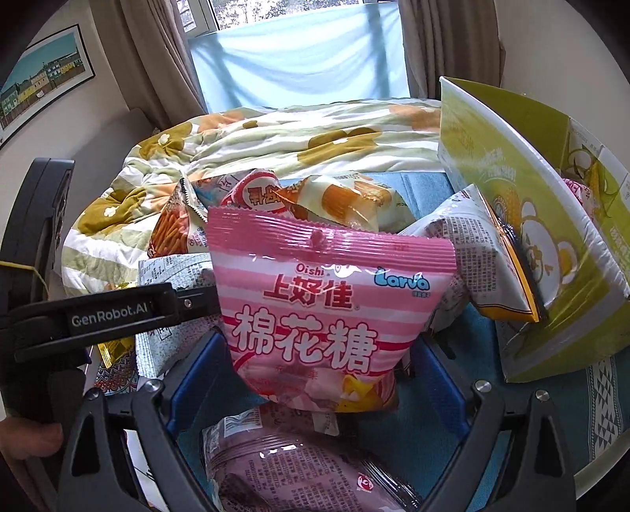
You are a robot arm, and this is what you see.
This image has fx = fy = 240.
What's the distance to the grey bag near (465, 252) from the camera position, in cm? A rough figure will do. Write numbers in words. Eleven centimetres.
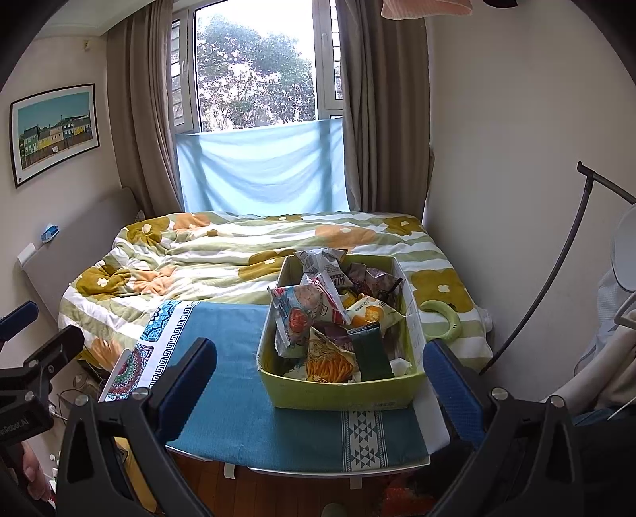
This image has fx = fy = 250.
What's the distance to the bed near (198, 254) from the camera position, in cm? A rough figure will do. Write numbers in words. One hundred twelve centimetres.
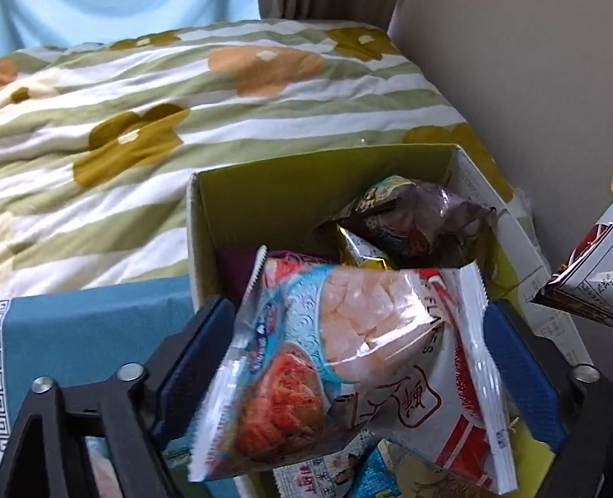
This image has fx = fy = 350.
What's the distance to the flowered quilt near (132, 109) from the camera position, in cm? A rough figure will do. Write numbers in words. Seventy-two centimetres.
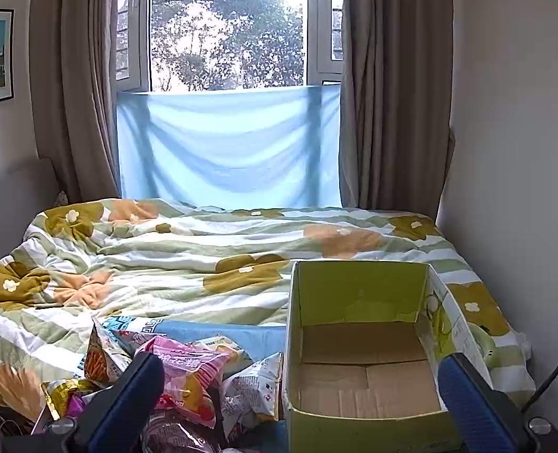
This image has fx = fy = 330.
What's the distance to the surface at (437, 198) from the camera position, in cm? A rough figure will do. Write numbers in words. One hundred fifty-four centimetres.
